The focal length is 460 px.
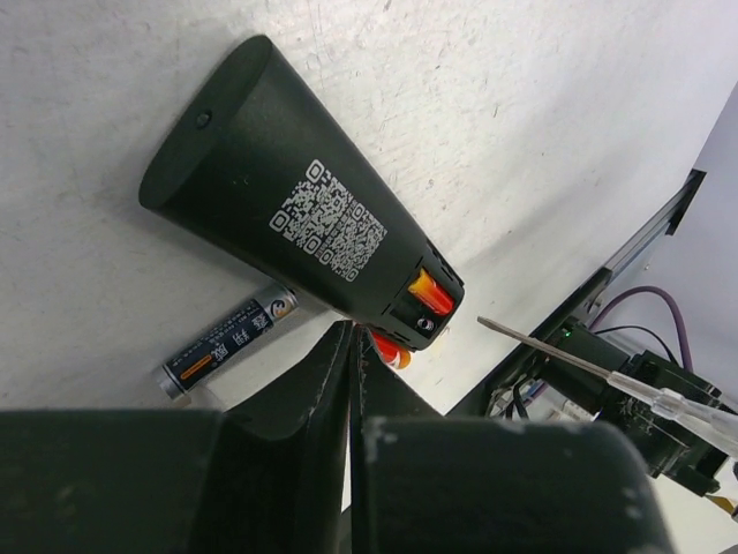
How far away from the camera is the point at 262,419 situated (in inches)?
2.86

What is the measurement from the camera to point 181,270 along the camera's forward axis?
10.9 centimetres

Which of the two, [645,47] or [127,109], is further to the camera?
[645,47]

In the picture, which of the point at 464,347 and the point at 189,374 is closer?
the point at 189,374

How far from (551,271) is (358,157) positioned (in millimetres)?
252

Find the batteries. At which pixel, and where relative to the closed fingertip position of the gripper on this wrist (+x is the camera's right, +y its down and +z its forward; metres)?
[428,292], offset (0.029, -0.013, 0.026)

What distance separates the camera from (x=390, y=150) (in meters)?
0.139

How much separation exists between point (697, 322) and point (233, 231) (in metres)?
0.731

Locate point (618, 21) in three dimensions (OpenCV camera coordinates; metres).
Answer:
(0.112, -0.116, 0.199)

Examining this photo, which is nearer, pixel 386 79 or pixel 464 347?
pixel 386 79

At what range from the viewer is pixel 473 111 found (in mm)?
158

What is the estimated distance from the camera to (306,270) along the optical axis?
11.8 cm

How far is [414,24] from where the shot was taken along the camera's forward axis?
0.120 m

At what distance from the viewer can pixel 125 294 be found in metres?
0.102

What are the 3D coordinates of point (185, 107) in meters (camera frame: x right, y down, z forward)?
(-0.036, -0.035, 0.090)

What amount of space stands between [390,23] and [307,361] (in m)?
0.087

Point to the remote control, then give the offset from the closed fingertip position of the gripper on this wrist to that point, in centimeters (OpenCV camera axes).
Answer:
(290,231), offset (-1.3, -2.9, -4.4)

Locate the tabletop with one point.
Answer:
(519, 115)

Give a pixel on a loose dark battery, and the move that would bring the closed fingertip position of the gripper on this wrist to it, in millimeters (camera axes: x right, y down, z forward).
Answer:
(224, 344), offset (-33, 0, -28)

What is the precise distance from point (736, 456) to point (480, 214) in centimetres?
12.3

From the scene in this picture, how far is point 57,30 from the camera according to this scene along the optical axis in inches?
2.78
